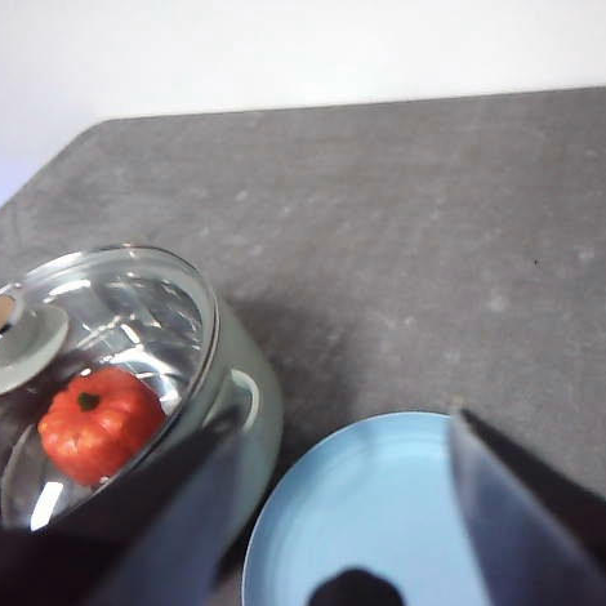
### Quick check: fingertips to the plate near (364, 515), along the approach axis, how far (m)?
around 0.205 metres

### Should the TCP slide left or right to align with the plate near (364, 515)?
right

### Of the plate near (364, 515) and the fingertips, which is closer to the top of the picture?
the fingertips

